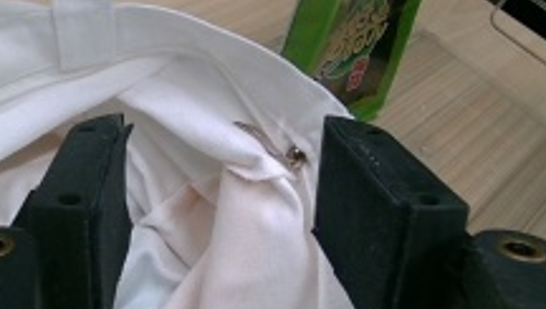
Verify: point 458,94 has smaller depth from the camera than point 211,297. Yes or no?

no

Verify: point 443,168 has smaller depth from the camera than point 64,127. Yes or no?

no

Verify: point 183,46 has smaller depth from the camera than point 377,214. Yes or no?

no

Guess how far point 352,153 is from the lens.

around 10.0 cm

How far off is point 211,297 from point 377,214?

around 14.2 cm

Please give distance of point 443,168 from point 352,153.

around 29.3 cm

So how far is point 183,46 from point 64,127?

around 7.3 cm

